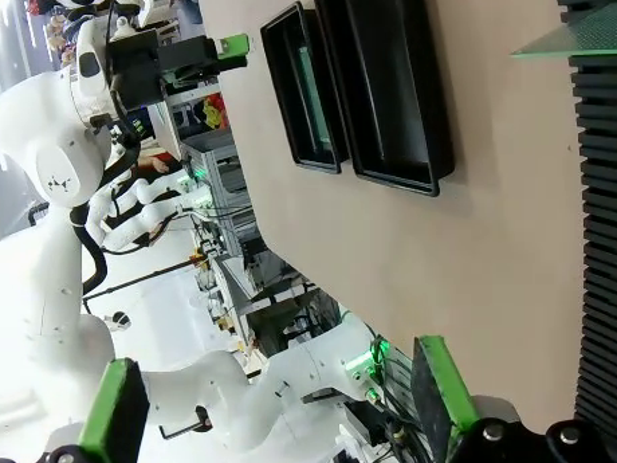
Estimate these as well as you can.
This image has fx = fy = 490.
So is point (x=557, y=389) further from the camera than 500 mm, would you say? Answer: no
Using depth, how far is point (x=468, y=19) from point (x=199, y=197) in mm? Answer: Around 2457 mm, point to point.
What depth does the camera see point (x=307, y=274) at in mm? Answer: The camera is 866 mm from point (x=307, y=274).
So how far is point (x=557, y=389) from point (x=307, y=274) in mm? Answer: I'd say 570 mm.
